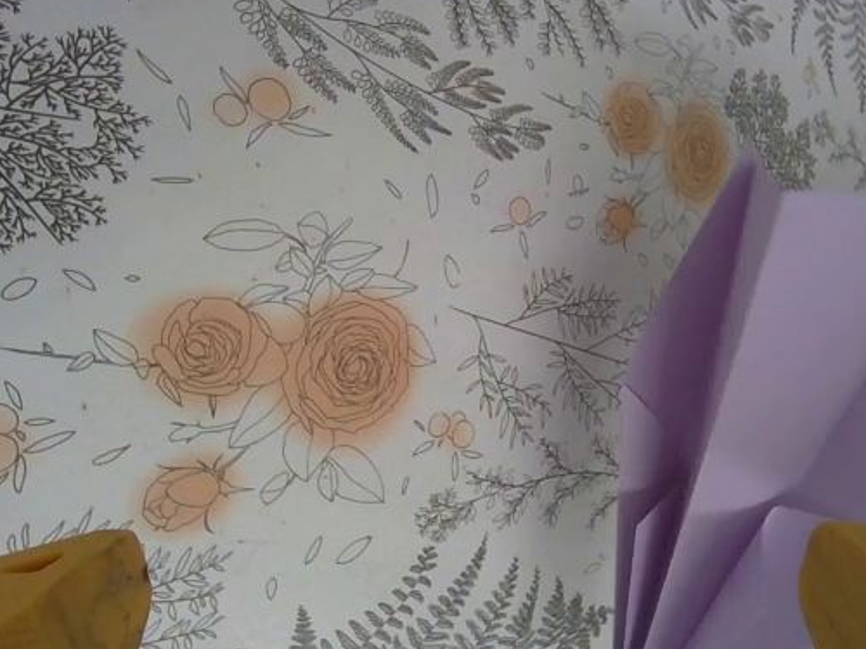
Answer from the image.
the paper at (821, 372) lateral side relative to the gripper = right
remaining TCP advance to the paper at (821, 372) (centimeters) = 9.6
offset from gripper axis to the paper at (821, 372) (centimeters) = 9.9 right / 2.6 down
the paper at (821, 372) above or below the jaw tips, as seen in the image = above
